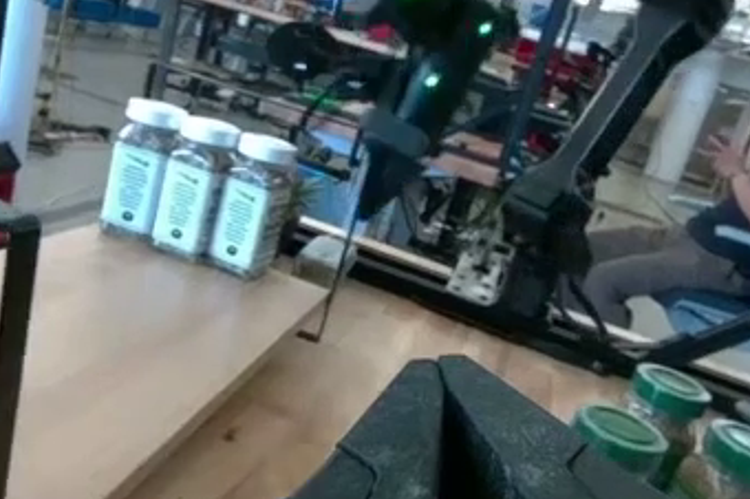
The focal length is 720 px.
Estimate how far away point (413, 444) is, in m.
0.074
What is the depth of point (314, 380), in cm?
54.2
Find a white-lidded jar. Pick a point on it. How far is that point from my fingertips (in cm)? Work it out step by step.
Where the fingertips would meet: pixel (430, 388), depth ≈ 11.0 cm
White-lidded jar: pixel (199, 160), depth ≈ 54.6 cm
Forward = object depth − fingertip depth = 54.6 − 11.0 = 43.6 cm
Right of the fingertips ≈ -13.6 cm
Down from the fingertips ≈ -9.8 cm
Total distance = √(forward² + right² + down²) = √(43.6² + (-13.6)² + (-9.8)²) = 46.7 cm
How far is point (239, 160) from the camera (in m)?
0.562
